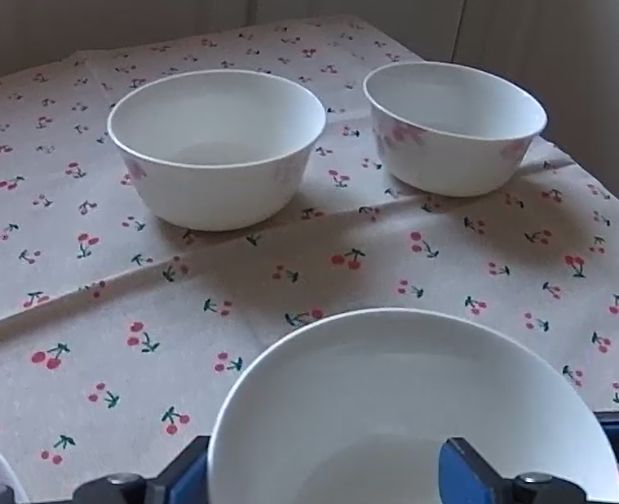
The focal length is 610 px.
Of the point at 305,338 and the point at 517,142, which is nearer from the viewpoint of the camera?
the point at 305,338

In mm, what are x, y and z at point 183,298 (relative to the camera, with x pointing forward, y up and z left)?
(278, -21, 59)

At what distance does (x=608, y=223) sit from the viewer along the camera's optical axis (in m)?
0.354

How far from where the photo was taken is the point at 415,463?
0.167 metres

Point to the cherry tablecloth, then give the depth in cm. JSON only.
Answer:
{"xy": [15, 247], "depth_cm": 29.9}

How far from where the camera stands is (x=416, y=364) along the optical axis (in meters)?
0.172

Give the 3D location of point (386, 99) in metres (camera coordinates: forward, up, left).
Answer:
(0.373, 0.096, -0.047)

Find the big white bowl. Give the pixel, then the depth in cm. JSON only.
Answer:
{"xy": [407, 460], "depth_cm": 16.7}

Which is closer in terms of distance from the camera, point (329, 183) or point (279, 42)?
point (329, 183)

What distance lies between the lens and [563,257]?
32.2 cm

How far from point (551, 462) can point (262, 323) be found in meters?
0.149

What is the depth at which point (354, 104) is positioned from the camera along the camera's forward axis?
17.45 inches

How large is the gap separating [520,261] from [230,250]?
0.155 metres

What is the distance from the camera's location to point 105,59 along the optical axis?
48.1 cm

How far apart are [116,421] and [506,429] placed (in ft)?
0.487

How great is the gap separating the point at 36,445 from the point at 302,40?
0.431 meters

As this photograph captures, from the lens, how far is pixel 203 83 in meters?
0.346

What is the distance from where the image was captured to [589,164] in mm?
813

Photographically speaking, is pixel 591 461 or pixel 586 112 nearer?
pixel 591 461
